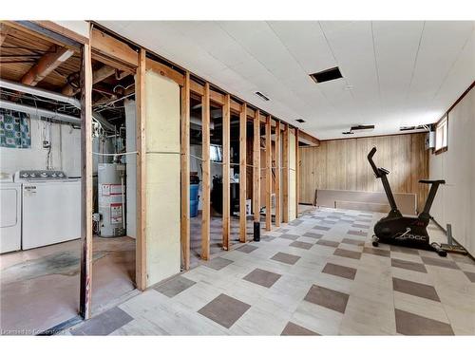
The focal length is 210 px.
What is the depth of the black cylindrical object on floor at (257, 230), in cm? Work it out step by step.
Edges: (257, 221), (256, 241)
Real size: about 37.7 cm
Size in the image = sqrt((257 - 256)^2 + (241 - 221)^2) = 20 px
Depth = focal length * real size / size in the image = 210 * 37.7 / 20 = 395.9 cm
